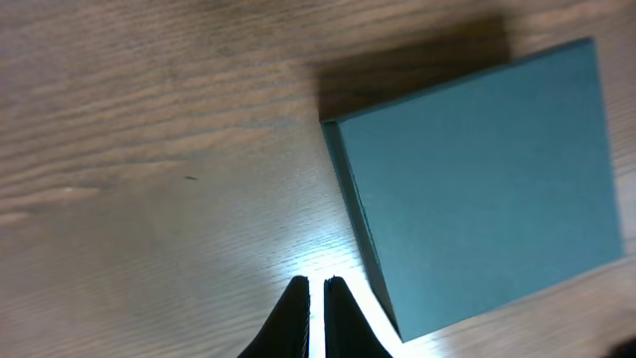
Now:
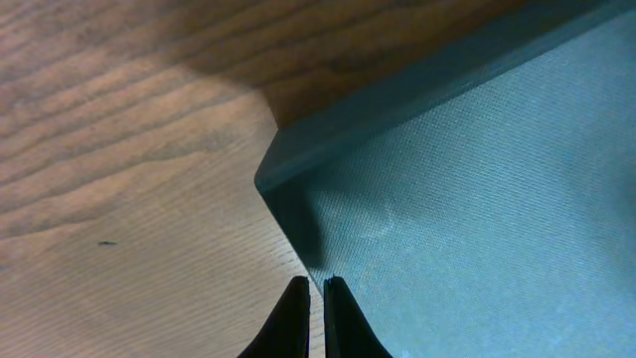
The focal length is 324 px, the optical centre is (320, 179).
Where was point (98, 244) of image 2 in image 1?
[184, 177]
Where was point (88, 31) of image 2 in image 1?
[226, 48]
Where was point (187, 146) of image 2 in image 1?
[263, 122]
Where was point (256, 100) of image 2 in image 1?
[310, 103]
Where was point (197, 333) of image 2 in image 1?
[232, 258]
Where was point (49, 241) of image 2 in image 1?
[151, 171]
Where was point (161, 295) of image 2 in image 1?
[216, 223]
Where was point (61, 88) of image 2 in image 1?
[198, 75]
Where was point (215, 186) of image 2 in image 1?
[273, 150]
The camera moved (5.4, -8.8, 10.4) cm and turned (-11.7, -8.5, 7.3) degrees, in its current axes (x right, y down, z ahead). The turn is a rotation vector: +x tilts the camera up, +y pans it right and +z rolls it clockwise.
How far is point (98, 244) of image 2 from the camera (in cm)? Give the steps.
In image 1: (184, 177)
Lens distortion: small
Without the rotation = (184, 177) rotated by (11.7, 8.5, -7.3) degrees = (233, 126)
Disparity in x = 233 - 98 = 135 px
Pixels from centre = 233 - 320 = -87 px
Depth = (focal length · move right - pixels from centre · move ahead) / disparity = (324 · 5.4 - (-87) · 10.4) / 135 = (1749.6 - (-904.8)) / 135 = 2654.4 / 135 = 19.7 cm
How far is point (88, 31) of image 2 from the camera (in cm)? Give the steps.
In image 1: (226, 48)
Lens distortion: small
Without the rotation = (226, 48) rotated by (11.7, 8.5, -7.3) degrees = (248, -19)
Disparity in x = 248 - 88 = 160 px
Pixels from centre = 248 - 320 = -72 px
Depth = (focal length · move right - pixels from centre · move ahead) / disparity = (324 · 5.4 - (-72) · 10.4) / 160 = (1749.6 - (-748.8)) / 160 = 2498.4 / 160 = 15.6 cm
